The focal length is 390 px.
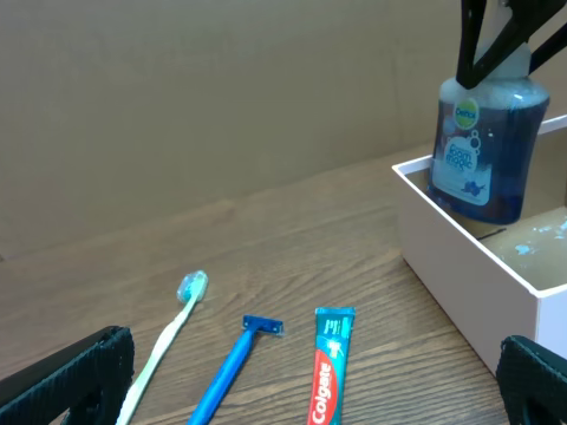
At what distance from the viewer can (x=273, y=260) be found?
44.6cm

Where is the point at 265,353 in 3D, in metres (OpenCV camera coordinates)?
(-0.015, 0.120, 0.327)

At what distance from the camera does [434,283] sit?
0.32 m

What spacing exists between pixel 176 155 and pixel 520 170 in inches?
18.20

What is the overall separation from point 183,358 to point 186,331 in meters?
0.04

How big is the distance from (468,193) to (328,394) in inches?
6.94

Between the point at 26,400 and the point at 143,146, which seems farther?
the point at 143,146

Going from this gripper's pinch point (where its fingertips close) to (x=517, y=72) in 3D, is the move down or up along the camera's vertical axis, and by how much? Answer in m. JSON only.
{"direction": "up", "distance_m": 0.127}

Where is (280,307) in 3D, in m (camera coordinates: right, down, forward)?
(-0.002, 0.092, 0.373)

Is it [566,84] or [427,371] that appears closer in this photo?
[427,371]

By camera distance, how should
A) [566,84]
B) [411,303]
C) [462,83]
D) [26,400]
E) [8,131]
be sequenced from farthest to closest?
[566,84] → [8,131] → [411,303] → [462,83] → [26,400]

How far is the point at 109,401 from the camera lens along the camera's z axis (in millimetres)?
89

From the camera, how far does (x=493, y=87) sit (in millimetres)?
244

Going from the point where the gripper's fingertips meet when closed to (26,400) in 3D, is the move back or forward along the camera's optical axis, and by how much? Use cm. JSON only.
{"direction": "back", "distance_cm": 2.9}

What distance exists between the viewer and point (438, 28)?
0.54 metres

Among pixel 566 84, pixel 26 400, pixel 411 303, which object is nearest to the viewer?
pixel 26 400

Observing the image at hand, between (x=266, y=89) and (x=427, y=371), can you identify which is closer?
(x=427, y=371)

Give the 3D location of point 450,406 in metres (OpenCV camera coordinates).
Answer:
(0.110, 0.129, 0.243)

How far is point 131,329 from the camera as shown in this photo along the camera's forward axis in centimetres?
40.5

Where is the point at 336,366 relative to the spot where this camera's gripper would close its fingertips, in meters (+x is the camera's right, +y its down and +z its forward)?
(0.032, 0.079, 0.183)

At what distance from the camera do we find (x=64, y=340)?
42.1 centimetres

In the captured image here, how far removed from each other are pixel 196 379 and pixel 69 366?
274 millimetres

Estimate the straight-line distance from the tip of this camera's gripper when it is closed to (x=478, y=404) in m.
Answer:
0.21

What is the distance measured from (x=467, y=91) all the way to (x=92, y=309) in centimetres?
44.6

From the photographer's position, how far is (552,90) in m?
0.59

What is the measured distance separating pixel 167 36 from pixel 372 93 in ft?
0.97

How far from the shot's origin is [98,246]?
0.60 metres
